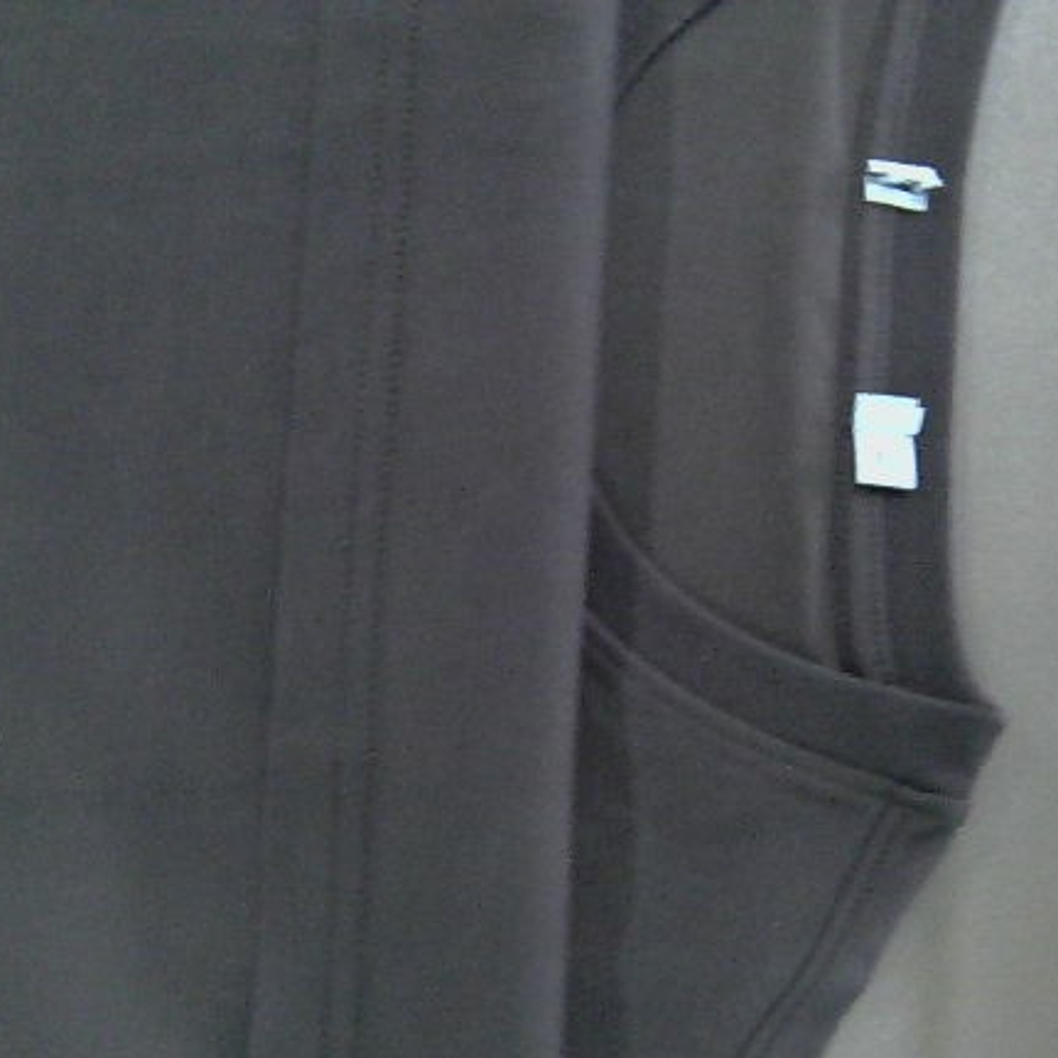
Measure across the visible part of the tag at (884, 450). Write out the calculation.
True size ≈ 1.8 cm
Edge pixels: (881, 484), (890, 396)
Apparent size = √((890 − 881)² + (484 − 396)²) = 88 px
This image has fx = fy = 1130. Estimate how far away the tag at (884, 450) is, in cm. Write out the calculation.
Depth = focal length × true size ÷ apparent size = 1130 × 1.8 ÷ 88 = 23.1 cm
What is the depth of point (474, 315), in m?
0.236
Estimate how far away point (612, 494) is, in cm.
23.3
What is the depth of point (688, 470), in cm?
23.2
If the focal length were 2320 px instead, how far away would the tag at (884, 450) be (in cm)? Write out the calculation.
Depth = focal length × true size ÷ apparent size = 2320 × 1.8 ÷ 88 = 47.5 cm
